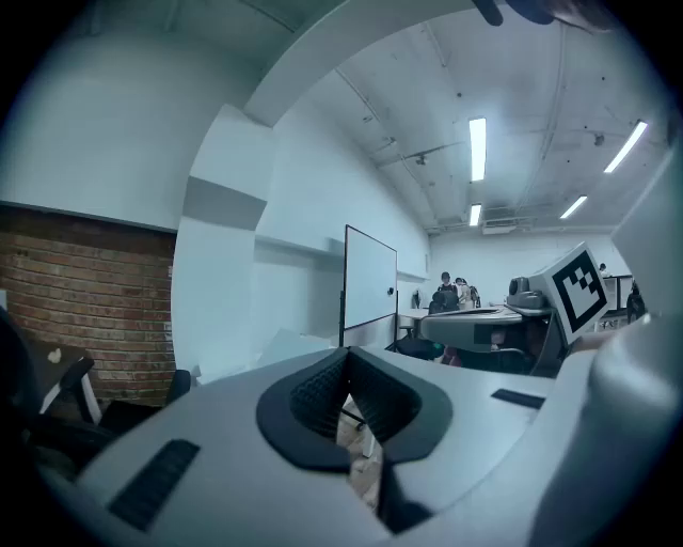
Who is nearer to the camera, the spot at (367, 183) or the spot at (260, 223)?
The spot at (260, 223)
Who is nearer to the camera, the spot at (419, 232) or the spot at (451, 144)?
The spot at (451, 144)
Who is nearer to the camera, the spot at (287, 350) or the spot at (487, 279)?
The spot at (287, 350)
